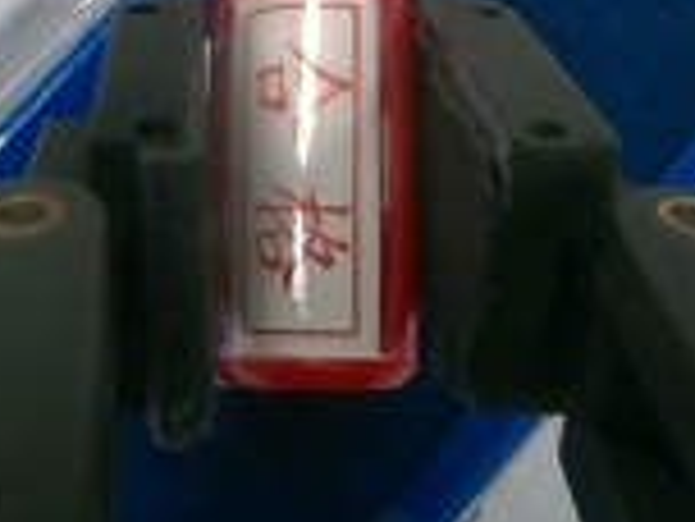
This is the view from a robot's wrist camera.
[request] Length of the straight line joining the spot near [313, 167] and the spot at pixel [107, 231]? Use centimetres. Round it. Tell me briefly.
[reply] About 3 cm.
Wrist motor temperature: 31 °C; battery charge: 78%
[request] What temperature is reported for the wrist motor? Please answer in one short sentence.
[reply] The wrist motor temperature is reported as 31 °C.
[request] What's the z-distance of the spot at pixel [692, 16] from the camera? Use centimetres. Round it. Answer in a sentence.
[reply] The camera is 14 cm from the spot at pixel [692, 16].
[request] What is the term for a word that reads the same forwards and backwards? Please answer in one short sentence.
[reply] Such a word is called a palindrome.
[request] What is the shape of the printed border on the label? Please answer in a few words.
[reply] A rectangle.
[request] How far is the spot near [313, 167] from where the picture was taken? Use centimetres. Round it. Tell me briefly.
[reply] Roughly 10 cm.
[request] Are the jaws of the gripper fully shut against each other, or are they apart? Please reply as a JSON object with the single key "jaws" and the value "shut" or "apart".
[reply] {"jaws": "apart"}
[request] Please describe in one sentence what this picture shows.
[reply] A shiny red object with a white label bearing red characters sits between the dark jaws of a gripper, above a blue background.
